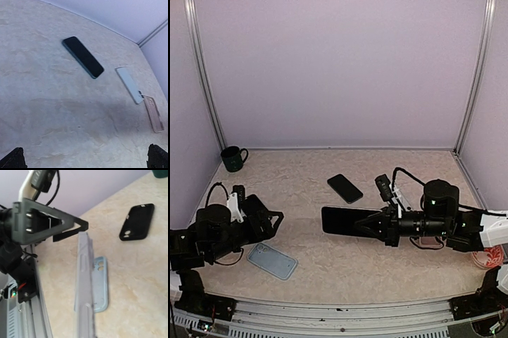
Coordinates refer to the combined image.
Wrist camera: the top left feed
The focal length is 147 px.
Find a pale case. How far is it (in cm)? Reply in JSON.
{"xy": [130, 84], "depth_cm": 50.8}
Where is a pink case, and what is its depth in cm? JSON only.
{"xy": [154, 113], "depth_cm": 51.9}
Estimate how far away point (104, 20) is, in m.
0.686
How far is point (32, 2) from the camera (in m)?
0.439
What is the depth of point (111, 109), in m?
0.386
